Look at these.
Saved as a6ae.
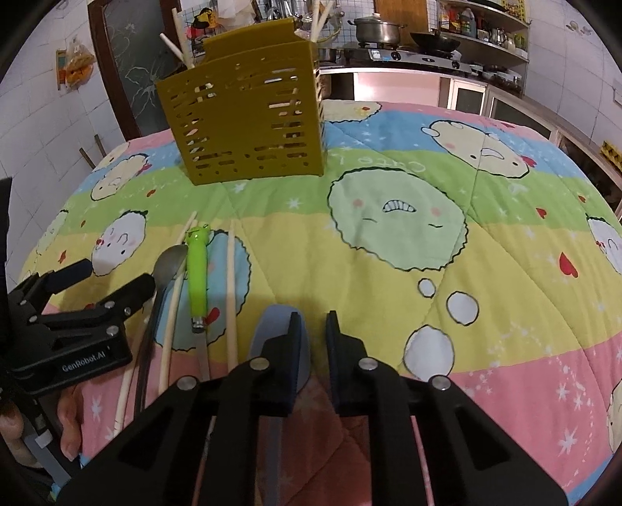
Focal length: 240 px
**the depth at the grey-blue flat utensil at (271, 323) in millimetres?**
approx. 123 mm

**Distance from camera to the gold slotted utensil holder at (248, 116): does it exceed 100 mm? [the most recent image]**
yep

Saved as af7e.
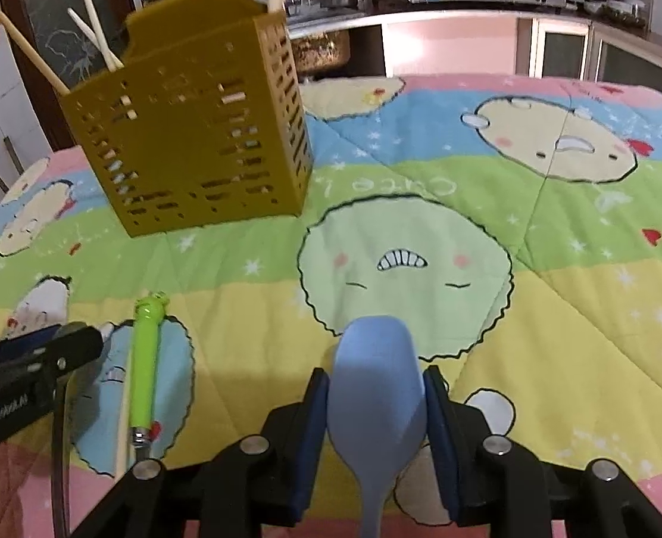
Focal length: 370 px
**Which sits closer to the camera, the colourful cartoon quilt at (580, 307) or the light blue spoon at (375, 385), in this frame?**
the light blue spoon

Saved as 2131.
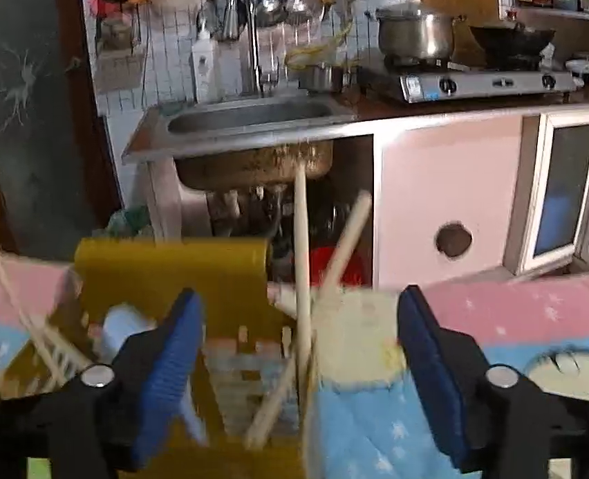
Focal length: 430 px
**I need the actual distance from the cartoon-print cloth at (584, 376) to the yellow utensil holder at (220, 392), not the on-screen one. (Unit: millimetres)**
approx. 270 mm

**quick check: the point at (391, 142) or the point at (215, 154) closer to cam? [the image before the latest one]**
the point at (215, 154)

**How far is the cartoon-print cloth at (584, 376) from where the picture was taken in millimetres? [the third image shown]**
approx. 266 mm

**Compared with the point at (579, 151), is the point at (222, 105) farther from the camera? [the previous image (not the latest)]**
nope

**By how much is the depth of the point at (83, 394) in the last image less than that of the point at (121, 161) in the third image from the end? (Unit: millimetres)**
287 mm

